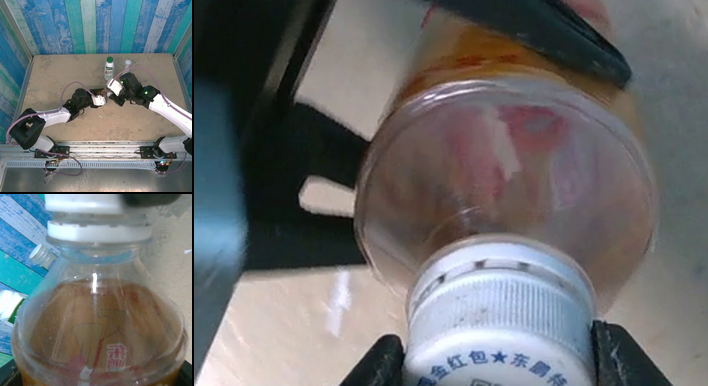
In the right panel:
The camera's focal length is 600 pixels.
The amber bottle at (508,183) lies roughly 3 centimetres from the fingertips.
